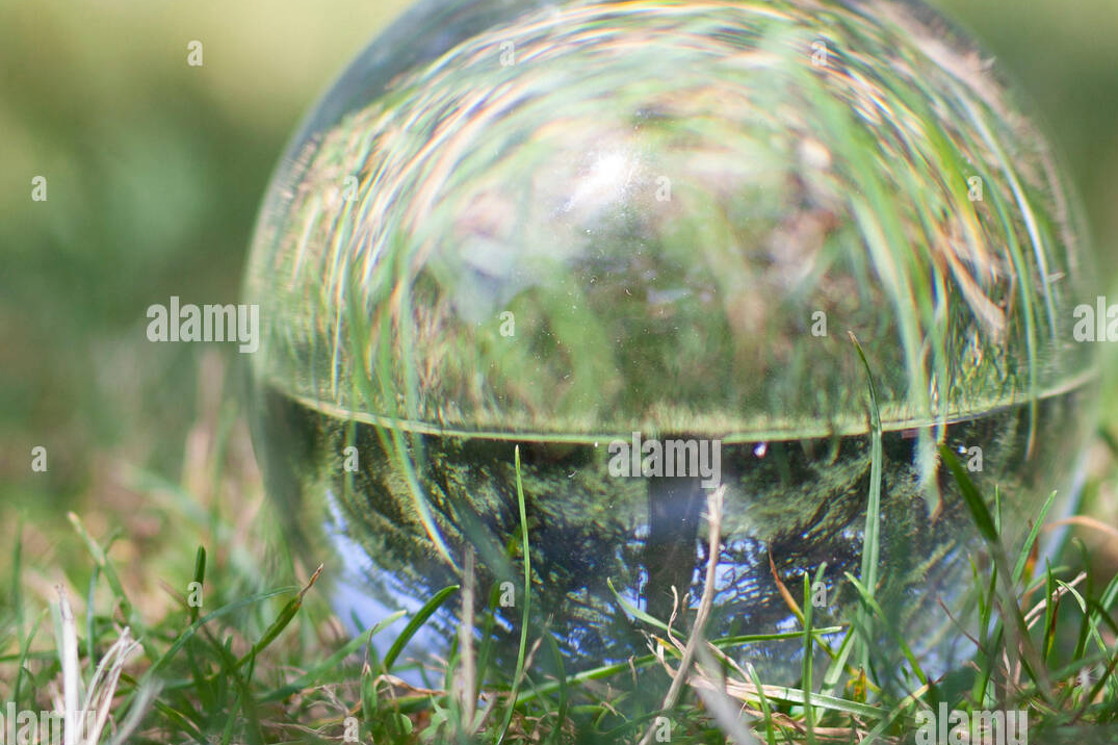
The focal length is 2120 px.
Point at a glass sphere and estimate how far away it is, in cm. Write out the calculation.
Location: (669, 309)
Endpoints: (263, 338), (1085, 281)
Apparent span = √((1085 − 263)² + (338 − 281)²) = 824 px
True span ≈ 7.8 cm
Distance from the camera = focal length × true span ÷ apparent span = 2120 × 7.8 ÷ 824 = 20.1 cm
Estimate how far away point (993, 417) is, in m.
0.204
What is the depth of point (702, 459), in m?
0.197
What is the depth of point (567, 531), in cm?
20.0
